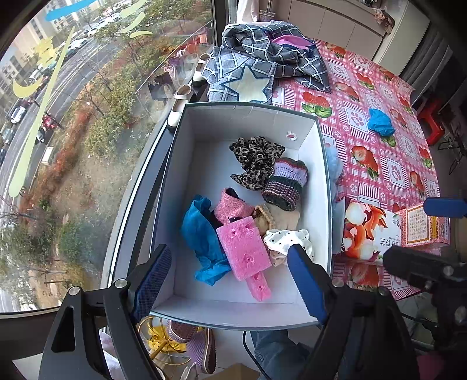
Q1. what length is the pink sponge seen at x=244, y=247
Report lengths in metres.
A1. 0.068

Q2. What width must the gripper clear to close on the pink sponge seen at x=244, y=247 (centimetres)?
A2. 4.6

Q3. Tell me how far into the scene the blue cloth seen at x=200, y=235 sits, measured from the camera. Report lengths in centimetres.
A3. 22.7

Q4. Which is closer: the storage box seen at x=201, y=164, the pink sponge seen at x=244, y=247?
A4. pink sponge

